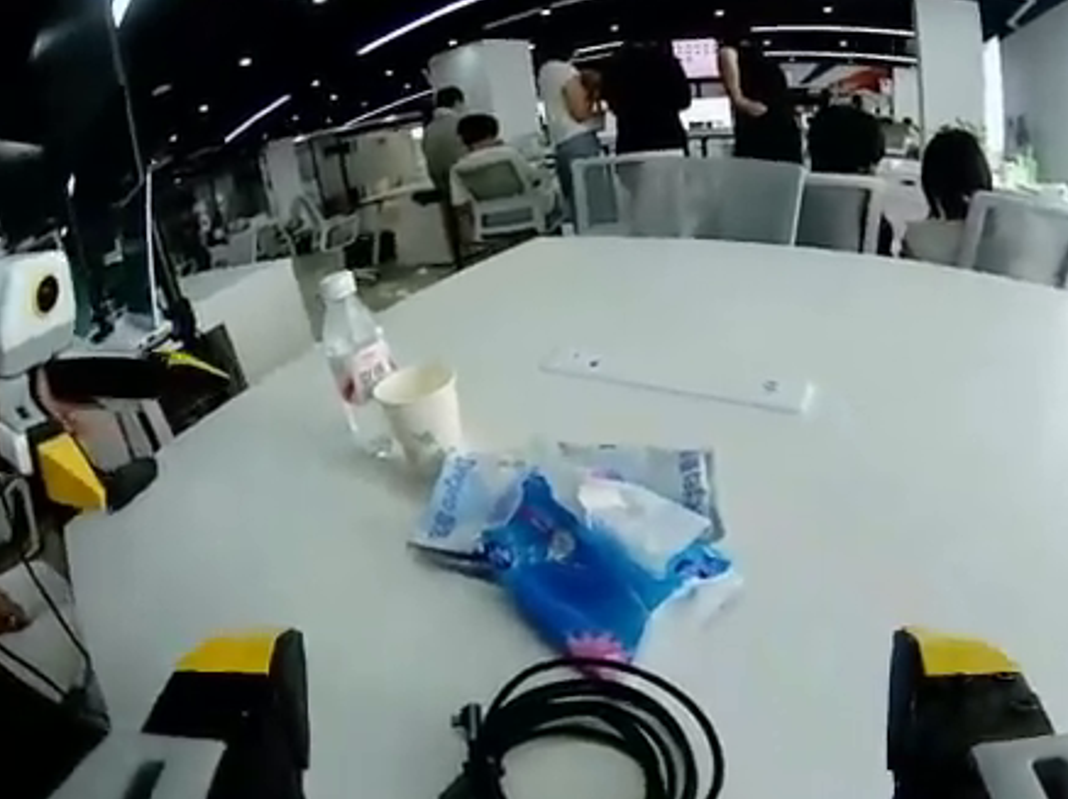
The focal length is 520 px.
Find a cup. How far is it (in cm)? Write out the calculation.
Pixel: (421, 404)
Edge pixels: (392, 432), (456, 400)
Apparent size = sqrt((456 - 392)**2 + (432 - 400)**2) = 72 px
Actual size ~ 6.1 cm
Depth = focal length * actual size / apparent size = 520 * 6.1 / 72 = 44.1 cm
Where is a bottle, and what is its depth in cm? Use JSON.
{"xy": [355, 348], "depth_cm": 42.6}
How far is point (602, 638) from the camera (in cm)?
26.3
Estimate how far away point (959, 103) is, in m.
3.275
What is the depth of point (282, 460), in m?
0.510
